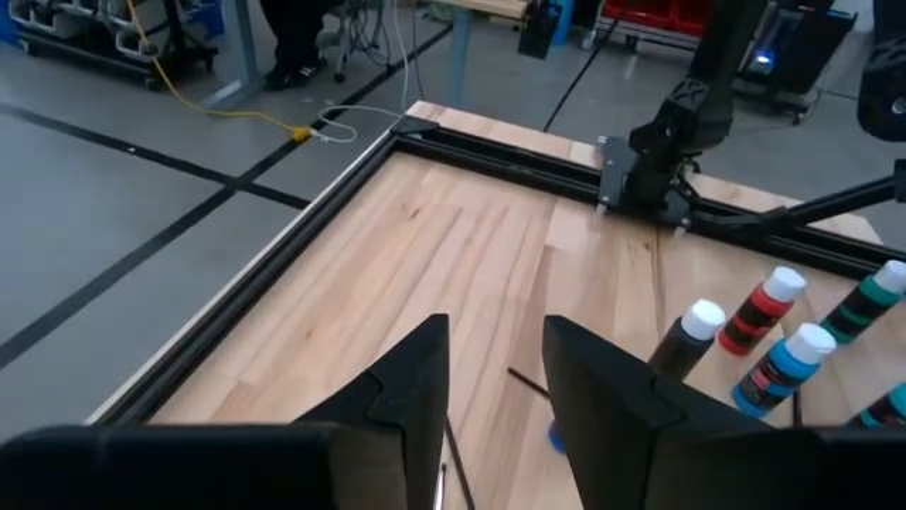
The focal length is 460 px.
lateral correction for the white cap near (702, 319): right
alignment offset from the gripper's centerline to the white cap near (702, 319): right: 0.19 meters / down: 0.11 meters
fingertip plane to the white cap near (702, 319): 0.23 meters
